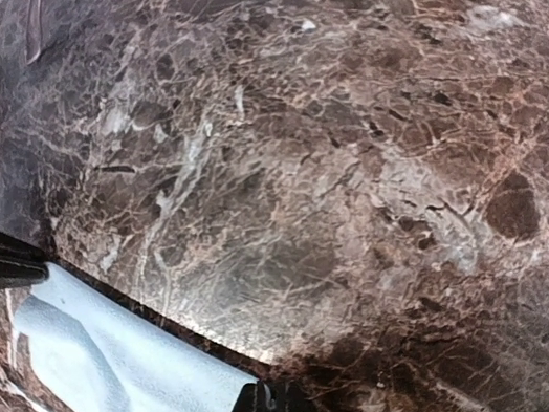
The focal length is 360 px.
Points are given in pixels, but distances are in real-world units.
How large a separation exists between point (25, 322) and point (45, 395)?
0.04m

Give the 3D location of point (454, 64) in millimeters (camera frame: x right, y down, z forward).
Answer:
(50, -39, 86)

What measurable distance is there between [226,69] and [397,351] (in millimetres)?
98

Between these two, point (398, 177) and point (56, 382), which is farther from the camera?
point (56, 382)

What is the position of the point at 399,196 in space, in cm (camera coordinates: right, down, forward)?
(3.3, -0.3, 9.0)

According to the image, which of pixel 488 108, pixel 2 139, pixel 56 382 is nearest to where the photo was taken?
pixel 488 108

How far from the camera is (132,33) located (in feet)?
0.41

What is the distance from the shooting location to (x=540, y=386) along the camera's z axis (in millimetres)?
72

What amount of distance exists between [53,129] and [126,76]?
4.6 centimetres

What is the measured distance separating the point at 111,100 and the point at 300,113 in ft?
0.25

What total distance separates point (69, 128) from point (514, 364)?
0.588ft

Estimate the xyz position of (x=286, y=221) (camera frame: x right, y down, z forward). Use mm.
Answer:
(3, 4, 100)

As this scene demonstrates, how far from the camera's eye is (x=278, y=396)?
8.1cm

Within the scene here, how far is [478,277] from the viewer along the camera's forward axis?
0.08 m

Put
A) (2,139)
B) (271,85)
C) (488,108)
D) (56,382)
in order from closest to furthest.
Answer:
1. (488,108)
2. (271,85)
3. (56,382)
4. (2,139)

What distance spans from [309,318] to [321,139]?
0.162 feet

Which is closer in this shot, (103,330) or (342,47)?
(342,47)

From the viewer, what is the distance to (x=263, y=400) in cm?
8.0

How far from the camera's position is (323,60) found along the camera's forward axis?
0.324 ft

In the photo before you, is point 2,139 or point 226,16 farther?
point 2,139

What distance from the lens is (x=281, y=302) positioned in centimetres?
9.9

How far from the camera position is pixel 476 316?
0.266 feet

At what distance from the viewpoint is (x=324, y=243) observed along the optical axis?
9.6 cm
